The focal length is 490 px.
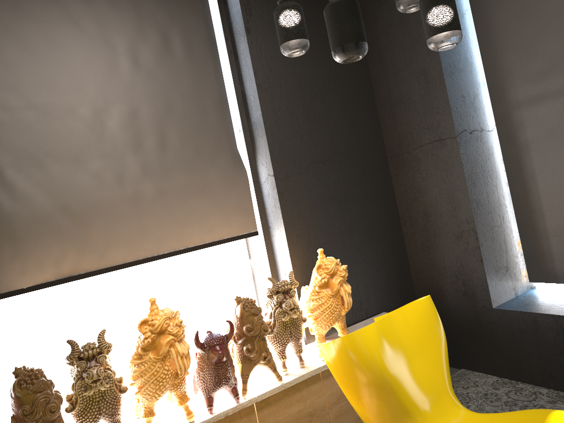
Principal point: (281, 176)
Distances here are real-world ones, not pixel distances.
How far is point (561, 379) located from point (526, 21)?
2.33 metres

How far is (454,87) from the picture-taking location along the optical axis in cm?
345

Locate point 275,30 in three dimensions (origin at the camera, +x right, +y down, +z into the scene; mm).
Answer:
(-46, -1053, 3524)

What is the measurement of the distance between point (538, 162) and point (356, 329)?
5.63 ft

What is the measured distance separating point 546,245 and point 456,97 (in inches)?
47.9

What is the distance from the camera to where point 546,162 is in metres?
3.34

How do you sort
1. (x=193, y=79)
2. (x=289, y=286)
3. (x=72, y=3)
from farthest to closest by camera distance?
1. (x=193, y=79)
2. (x=72, y=3)
3. (x=289, y=286)

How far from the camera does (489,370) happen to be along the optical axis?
3.45 metres

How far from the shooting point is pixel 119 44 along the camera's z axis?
311 centimetres

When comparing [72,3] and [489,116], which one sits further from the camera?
[489,116]

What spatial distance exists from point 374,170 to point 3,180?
8.39 ft

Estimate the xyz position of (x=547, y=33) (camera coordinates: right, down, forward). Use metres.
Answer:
(1.75, -0.94, 3.21)

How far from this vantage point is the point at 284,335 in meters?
2.79

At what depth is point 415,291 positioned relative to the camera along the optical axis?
3.92m

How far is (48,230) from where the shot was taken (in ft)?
8.95

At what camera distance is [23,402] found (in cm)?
201

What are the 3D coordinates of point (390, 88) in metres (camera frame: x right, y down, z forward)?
(0.85, -0.69, 3.83)

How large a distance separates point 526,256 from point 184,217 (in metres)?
2.47

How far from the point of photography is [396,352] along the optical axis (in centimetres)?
229

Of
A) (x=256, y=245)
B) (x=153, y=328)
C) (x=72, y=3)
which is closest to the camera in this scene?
(x=153, y=328)

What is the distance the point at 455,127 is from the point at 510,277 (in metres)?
1.16

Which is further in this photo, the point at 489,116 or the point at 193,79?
the point at 489,116
